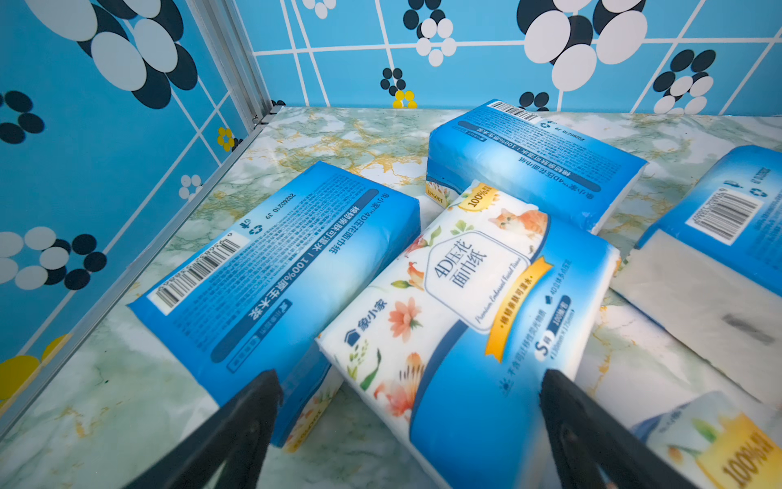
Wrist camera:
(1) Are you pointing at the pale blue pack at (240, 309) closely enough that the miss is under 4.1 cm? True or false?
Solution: False.
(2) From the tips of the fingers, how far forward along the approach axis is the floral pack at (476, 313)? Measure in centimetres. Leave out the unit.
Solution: 2.7
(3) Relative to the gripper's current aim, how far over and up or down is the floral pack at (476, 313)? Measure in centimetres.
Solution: 3.1 right / 0.6 up
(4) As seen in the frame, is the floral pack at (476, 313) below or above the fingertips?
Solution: Above.
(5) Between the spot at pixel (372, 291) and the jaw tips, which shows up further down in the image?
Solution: The jaw tips.
